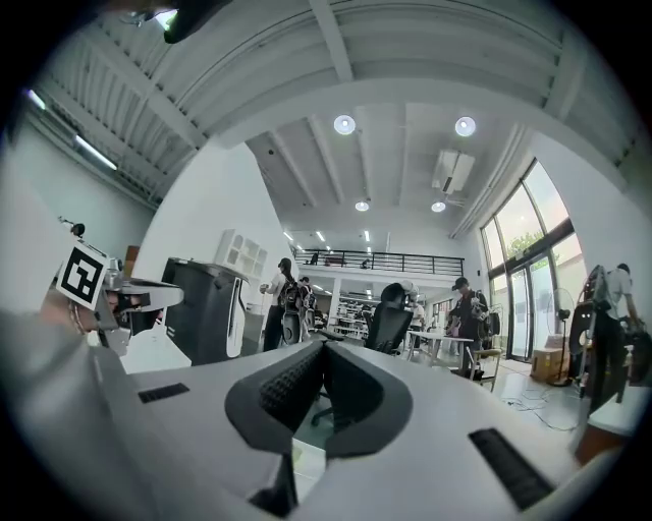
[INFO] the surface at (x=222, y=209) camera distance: 2.18m
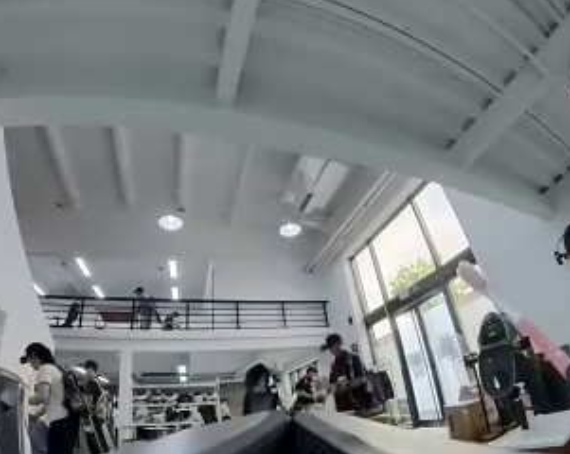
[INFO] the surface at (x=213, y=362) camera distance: 6.69m
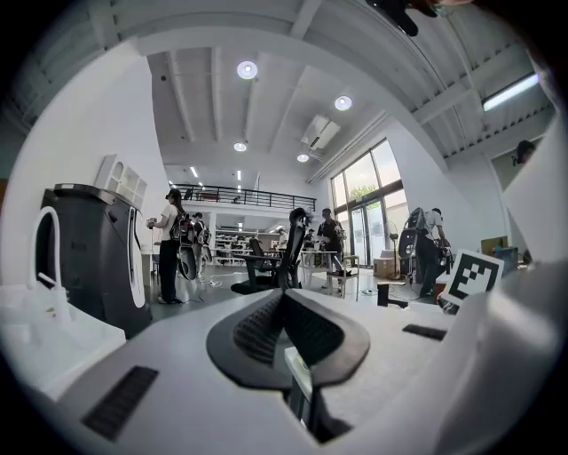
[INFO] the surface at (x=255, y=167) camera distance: 6.50m
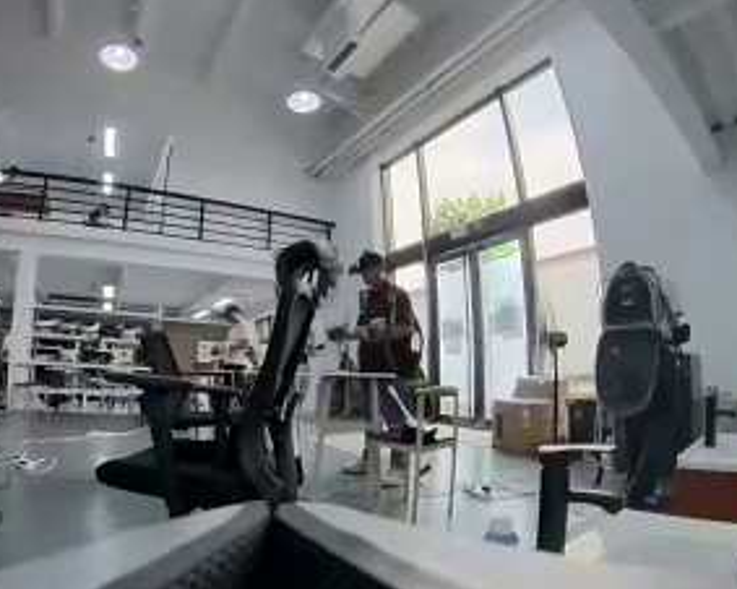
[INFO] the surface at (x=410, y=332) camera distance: 2.72m
